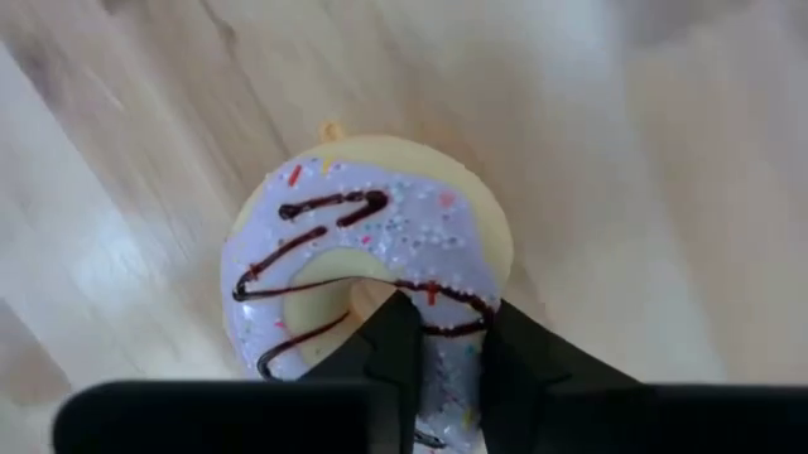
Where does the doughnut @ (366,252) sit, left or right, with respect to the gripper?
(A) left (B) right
A

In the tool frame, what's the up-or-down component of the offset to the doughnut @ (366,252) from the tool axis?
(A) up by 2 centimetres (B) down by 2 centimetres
A

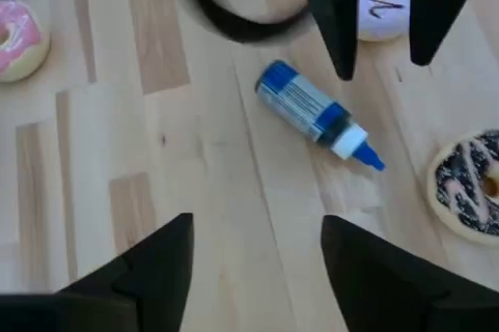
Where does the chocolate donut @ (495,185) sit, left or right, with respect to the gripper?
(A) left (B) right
B

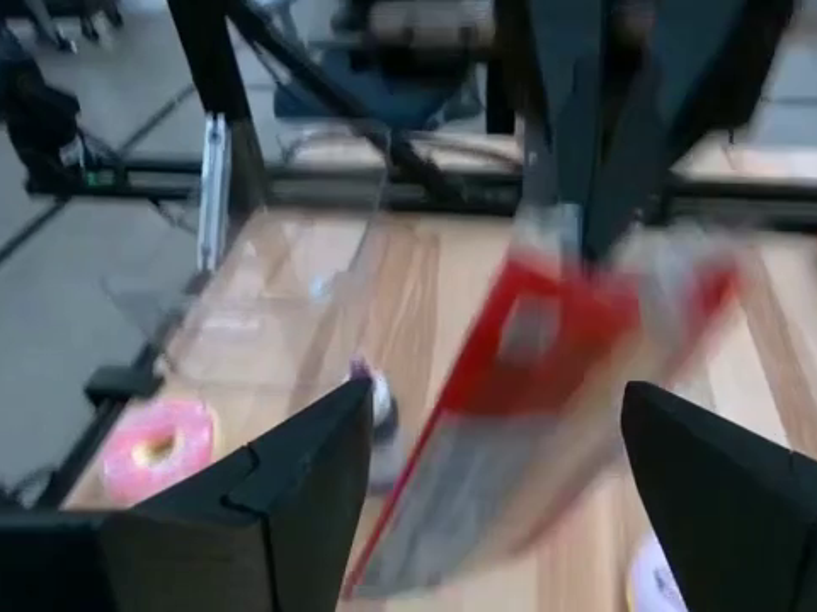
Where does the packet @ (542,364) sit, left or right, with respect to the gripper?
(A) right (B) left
A

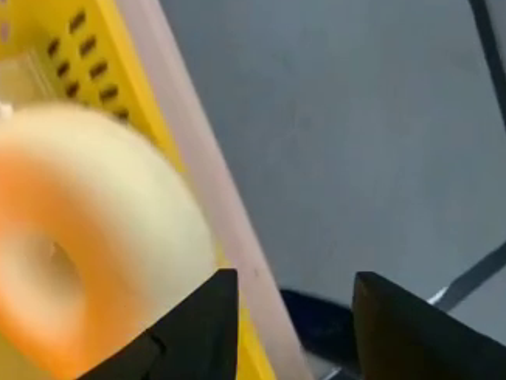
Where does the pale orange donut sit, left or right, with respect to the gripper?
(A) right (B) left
B

